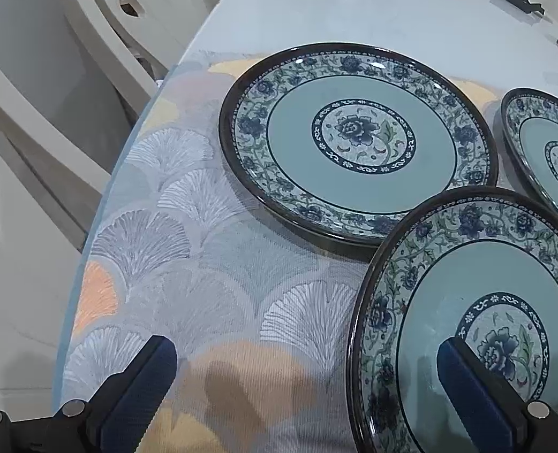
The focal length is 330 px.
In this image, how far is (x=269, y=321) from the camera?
0.146m

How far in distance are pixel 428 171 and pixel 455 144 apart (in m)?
0.032

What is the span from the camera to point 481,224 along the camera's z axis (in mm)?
141

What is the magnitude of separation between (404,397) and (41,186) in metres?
0.337

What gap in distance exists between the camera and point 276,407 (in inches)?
4.95

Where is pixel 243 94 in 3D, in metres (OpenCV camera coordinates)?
(-0.024, -0.086, 0.200)

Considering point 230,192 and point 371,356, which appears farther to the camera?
point 230,192

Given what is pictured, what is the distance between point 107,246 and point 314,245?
11.4 centimetres

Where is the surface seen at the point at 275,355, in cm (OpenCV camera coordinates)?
(-0.2, 5.7, 13.8)

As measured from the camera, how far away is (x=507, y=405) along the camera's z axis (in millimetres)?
60

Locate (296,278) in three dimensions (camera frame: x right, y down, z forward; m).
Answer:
(0.009, 0.025, 0.157)

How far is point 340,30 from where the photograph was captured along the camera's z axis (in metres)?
0.306

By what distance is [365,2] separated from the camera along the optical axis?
0.362 metres

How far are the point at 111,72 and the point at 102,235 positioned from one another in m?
0.279

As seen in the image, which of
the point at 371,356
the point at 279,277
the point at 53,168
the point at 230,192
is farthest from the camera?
the point at 53,168

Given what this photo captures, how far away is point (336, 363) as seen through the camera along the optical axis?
13.5cm

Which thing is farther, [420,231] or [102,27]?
[102,27]

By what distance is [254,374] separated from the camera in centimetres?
13.3

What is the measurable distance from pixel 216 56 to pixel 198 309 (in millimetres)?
225

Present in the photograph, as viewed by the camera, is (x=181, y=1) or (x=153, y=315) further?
(x=181, y=1)

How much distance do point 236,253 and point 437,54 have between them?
0.300 meters

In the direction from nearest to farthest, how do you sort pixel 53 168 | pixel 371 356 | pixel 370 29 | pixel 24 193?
pixel 371 356
pixel 24 193
pixel 53 168
pixel 370 29
